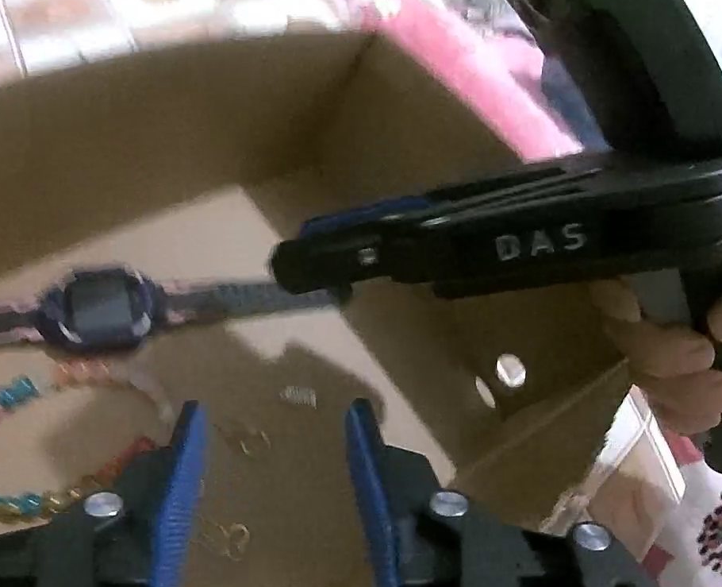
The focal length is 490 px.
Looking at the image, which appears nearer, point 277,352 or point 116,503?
point 116,503

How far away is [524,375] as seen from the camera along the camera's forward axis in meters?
0.24

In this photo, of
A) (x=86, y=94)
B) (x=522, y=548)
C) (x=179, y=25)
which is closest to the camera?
(x=522, y=548)

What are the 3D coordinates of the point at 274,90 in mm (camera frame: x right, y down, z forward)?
(-39, -98, 219)

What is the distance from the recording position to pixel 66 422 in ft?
0.57

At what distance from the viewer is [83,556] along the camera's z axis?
0.192 feet

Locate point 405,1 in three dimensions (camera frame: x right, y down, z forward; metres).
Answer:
(0.061, -0.320, 0.473)

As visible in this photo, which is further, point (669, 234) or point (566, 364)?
point (566, 364)

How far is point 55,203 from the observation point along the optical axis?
0.18 m

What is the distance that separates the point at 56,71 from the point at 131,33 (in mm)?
247

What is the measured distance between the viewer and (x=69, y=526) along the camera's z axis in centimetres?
6.5

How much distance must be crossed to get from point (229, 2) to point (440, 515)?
1.464ft

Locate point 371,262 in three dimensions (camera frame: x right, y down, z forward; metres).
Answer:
(0.003, -0.009, 0.146)

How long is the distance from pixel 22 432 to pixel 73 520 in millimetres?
133

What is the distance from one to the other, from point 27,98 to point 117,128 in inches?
1.82

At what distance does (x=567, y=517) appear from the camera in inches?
10.45

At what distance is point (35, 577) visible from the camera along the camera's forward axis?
0.06m

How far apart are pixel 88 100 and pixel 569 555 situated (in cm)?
19.4

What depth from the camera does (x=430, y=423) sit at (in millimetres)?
251

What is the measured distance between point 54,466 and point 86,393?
0.118 feet

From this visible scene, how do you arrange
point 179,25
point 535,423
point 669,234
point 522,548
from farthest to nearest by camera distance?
point 179,25, point 535,423, point 669,234, point 522,548

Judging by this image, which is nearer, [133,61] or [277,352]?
[133,61]

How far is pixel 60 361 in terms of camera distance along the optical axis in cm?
18.2
